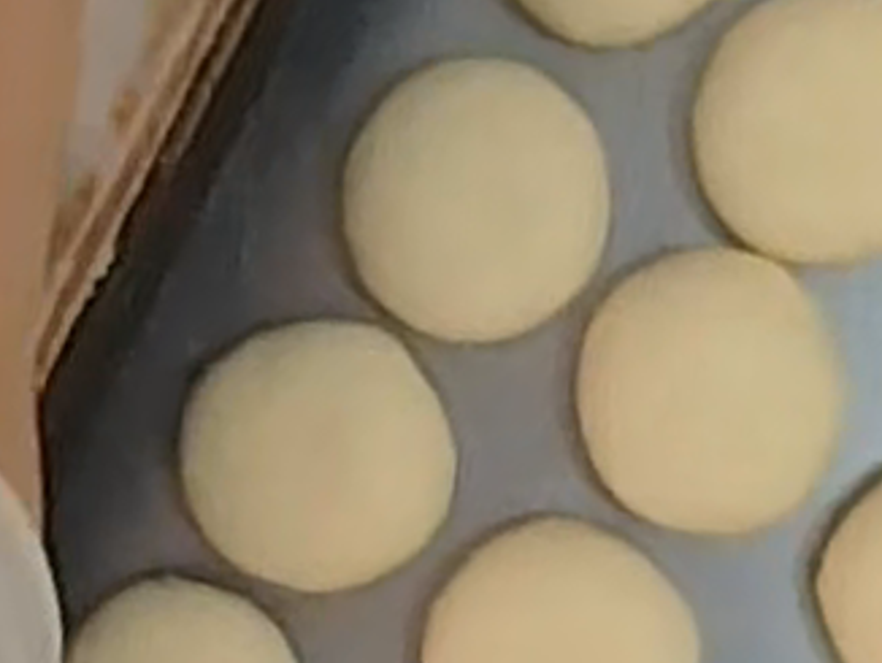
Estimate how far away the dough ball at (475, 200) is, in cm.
51.5
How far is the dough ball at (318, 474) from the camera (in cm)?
51.8
